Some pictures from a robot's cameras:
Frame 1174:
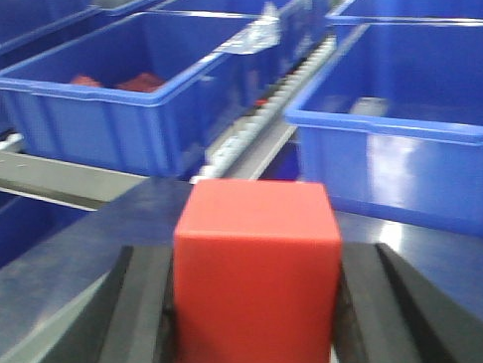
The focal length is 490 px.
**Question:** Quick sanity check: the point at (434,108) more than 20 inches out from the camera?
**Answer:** Yep.

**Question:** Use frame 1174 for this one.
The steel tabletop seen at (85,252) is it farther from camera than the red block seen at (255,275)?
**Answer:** Yep.

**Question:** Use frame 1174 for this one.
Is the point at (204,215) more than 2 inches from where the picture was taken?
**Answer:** Yep.

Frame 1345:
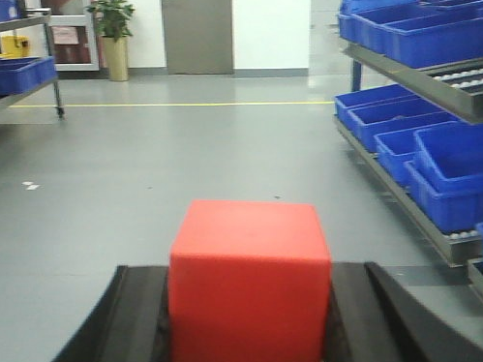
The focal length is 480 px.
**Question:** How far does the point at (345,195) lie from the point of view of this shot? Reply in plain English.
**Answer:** It's roughly 98.6 inches from the lens.

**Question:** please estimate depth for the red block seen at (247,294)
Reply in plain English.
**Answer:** It's roughly 4.1 inches from the lens.

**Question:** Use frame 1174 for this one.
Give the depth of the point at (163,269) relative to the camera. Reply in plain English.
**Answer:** That's 4.2 inches.

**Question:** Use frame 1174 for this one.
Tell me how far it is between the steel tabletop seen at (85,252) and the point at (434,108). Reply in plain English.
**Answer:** I'd say 28.1 inches.

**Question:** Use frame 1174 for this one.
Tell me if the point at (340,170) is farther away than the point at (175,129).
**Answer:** Nope.

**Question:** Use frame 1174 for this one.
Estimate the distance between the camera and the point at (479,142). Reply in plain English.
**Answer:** Somewhere near 22.2 inches.

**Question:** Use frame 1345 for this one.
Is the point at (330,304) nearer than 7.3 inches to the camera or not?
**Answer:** Yep.

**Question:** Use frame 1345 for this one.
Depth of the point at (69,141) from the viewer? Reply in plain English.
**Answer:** About 133.6 inches.

